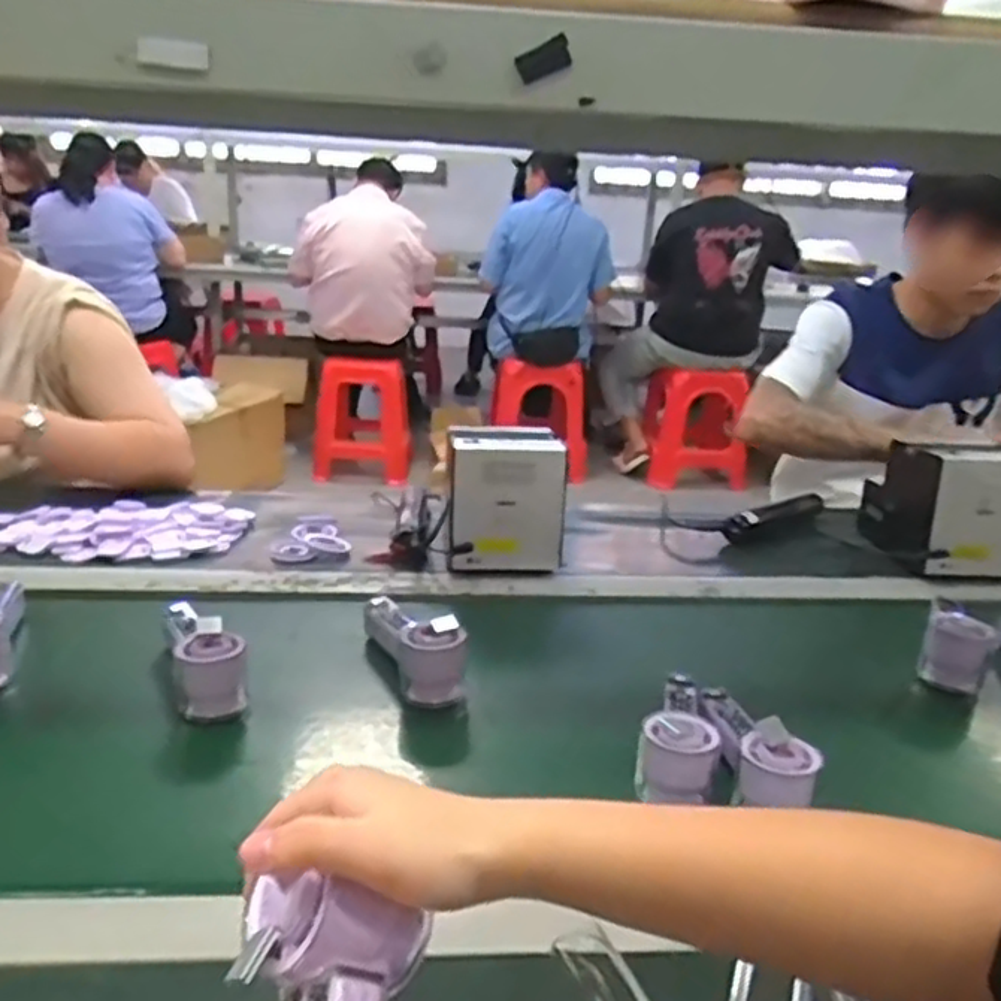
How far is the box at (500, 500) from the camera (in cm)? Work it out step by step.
Endpoints: (507, 426), (507, 572)
Actual size ≈ 16.5 cm
Apparent size = 572 - 426 = 146 px
Focal length ≈ 870 px
Depth = focal length * actual size / apparent size = 870 * 16.5 / 146 = 98.3 cm
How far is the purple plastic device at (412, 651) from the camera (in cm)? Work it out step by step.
Endpoints: (369, 600), (459, 702)
Actual size ≈ 12.5 cm
Apparent size = sqrt((459 - 369)^2 + (702 - 600)^2) = 136 px
Depth = focal length * actual size / apparent size = 870 * 12.5 / 136 = 80.0 cm
